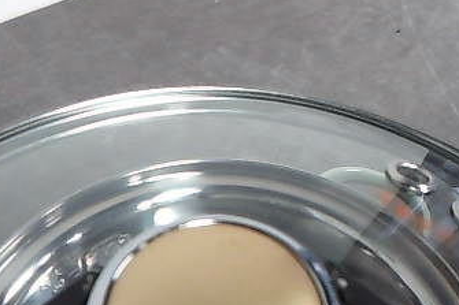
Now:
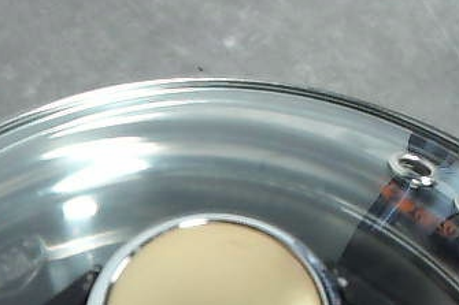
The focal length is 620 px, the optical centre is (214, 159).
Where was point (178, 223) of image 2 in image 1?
moved
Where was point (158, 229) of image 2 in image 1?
moved
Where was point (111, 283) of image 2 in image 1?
moved
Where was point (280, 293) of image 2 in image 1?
moved
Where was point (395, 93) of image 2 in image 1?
hidden
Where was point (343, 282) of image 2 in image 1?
on the gripper
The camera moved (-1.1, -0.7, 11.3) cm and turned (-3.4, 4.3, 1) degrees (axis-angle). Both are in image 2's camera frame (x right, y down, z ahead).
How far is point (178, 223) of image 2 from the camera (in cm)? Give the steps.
In image 1: it moved, so can't triangulate
Estimated depth ~ 11.0 cm
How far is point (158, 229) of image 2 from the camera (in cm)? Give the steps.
In image 1: it moved, so can't triangulate
Estimated depth ~ 11.0 cm
